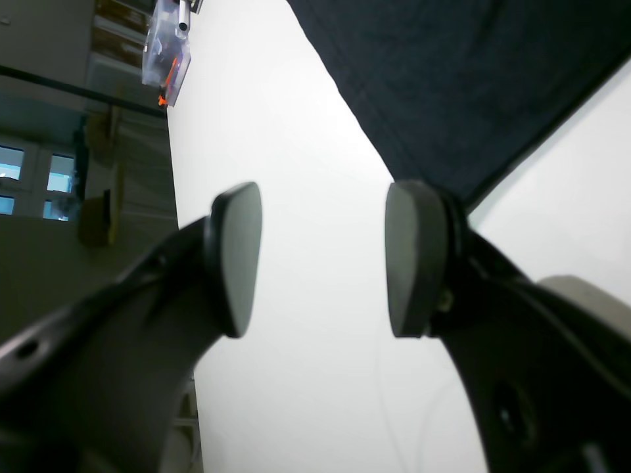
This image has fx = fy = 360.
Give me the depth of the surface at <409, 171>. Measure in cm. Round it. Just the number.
24
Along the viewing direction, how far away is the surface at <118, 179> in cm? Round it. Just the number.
215
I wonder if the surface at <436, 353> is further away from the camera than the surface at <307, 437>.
no
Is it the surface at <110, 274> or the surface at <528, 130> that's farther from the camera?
surface at <110, 274>
